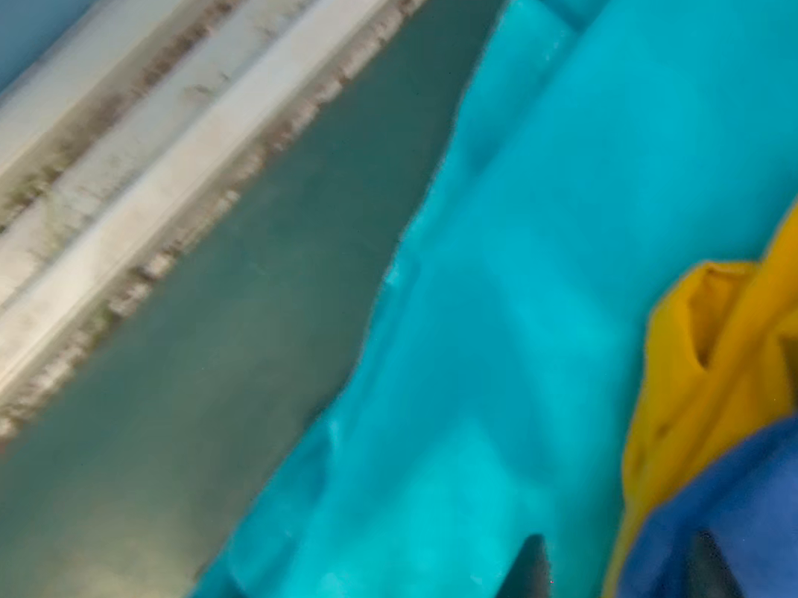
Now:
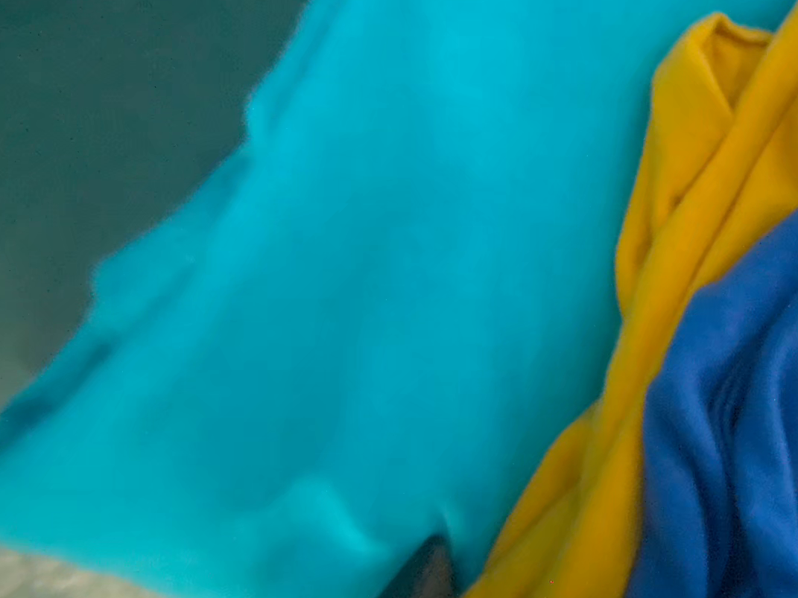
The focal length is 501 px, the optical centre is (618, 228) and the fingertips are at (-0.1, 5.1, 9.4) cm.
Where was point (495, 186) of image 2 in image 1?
[549, 410]
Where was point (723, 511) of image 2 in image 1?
out of view
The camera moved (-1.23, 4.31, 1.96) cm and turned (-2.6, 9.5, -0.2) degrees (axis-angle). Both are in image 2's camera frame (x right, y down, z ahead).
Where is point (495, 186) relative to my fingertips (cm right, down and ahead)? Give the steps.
Match in image 1: (549, 410)
Lens distortion: small, but non-square pixels can throw off triangulation
Estimated depth ≈ 9.8 cm
Right of the camera = (x - centre x) * depth / focal length = (495 - 618) * 9.8 / 501 = -2.4 cm
Down from the camera = (y - centre y) * depth / focal length = (186 - 228) * 9.8 / 501 = -0.8 cm
Offset = (right, down, depth) - fingertips = (-2.4, -0.8, 9.8) - (-0.1, 5.1, 9.4) = (-2.3, -5.9, 0.4) cm
Between the fingers? no
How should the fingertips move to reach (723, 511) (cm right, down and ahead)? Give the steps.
Match in image 1: out of view, so can't triangulate
Estimated depth ≈ 8.2 cm
Right of the camera ≈ 1.7 cm
Down from the camera ≈ 4.3 cm
Offset = (right, down, depth) - fingertips = (1.7, 4.3, 8.2) - (-0.1, 5.1, 9.4) = (1.8, -0.8, -1.2) cm
Between the fingers? maybe
